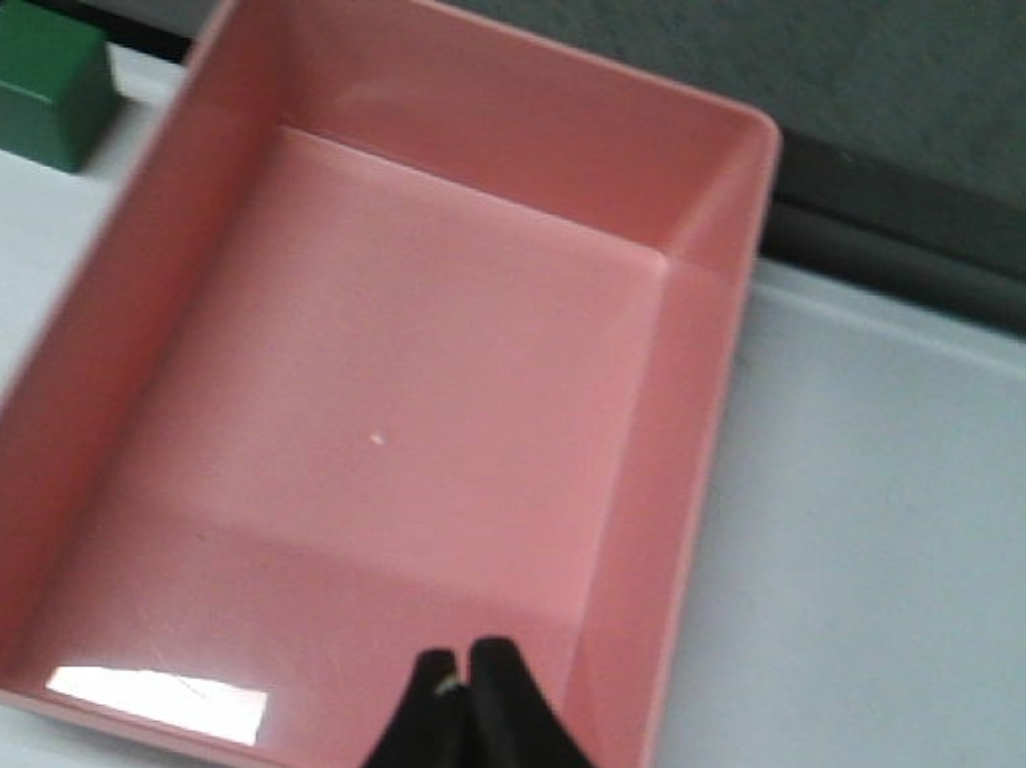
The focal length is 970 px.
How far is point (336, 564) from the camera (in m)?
0.416
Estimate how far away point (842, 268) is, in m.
0.519
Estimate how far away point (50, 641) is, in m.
0.383
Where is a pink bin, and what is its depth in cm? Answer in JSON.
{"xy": [368, 397], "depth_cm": 44.8}
